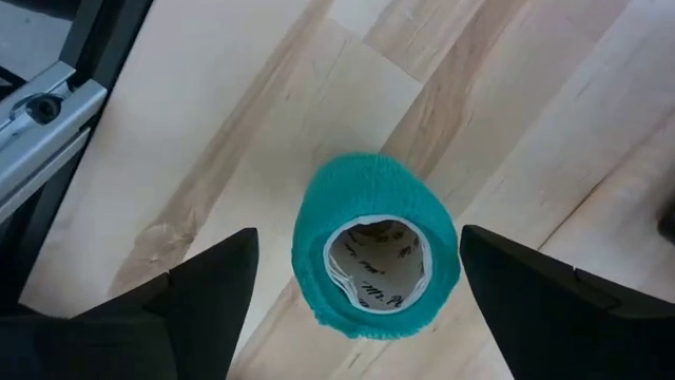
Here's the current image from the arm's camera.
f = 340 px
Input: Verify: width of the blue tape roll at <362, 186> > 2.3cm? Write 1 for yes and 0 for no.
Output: 1
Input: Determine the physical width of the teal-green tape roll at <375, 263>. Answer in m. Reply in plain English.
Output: The real width of the teal-green tape roll at <375, 263> is roughly 0.045m.
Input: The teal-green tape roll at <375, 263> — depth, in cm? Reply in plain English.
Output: Measured from the camera, the teal-green tape roll at <375, 263> is 11.7cm away.
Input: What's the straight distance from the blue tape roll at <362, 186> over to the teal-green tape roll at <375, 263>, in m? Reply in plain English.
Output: A straight line from the blue tape roll at <362, 186> to the teal-green tape roll at <375, 263> would be 0.032m long.
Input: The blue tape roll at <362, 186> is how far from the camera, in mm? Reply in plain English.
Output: Looking through the camera, the blue tape roll at <362, 186> is about 100mm away.
